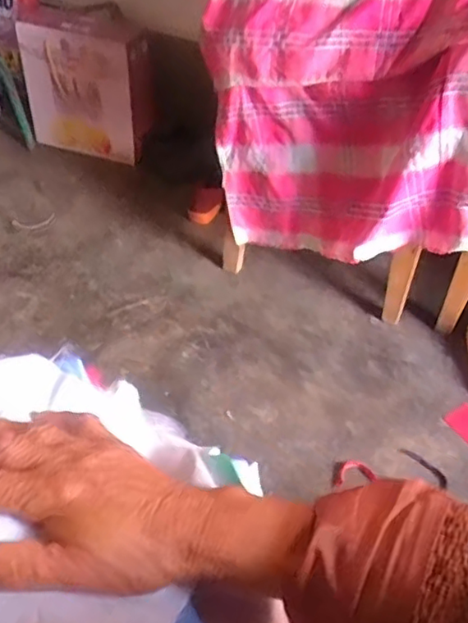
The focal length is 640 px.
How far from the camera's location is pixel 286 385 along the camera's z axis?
111.4 cm

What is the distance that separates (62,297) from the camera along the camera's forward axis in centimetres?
118.8

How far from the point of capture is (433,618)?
29.0 centimetres

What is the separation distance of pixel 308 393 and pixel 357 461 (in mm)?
158

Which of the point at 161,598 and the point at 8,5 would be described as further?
the point at 8,5

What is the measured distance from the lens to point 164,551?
31.3 centimetres

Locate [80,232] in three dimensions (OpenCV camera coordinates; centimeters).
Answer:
(-32.9, -17.0, 138.3)

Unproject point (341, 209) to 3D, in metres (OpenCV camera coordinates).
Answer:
(0.183, -0.173, 1.078)

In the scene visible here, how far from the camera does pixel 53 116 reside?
1.574 meters

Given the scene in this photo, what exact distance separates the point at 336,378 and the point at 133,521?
33.39 inches

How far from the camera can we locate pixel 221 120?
1.114m

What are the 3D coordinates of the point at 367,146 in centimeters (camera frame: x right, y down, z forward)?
(21.0, -26.0, 99.8)

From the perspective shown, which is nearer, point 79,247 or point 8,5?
point 79,247

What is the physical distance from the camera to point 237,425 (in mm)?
1017

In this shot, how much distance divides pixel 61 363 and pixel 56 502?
0.140 metres

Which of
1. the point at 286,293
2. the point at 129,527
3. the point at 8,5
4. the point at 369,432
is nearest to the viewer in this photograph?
the point at 129,527

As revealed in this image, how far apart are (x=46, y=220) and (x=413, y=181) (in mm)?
830

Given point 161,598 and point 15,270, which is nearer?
point 161,598

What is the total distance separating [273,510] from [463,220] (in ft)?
2.379

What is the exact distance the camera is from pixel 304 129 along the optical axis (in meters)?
1.041

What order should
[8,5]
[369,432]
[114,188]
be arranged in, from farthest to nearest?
[8,5], [114,188], [369,432]

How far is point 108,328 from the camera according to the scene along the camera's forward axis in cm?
115.7

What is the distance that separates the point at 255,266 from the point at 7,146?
769 mm
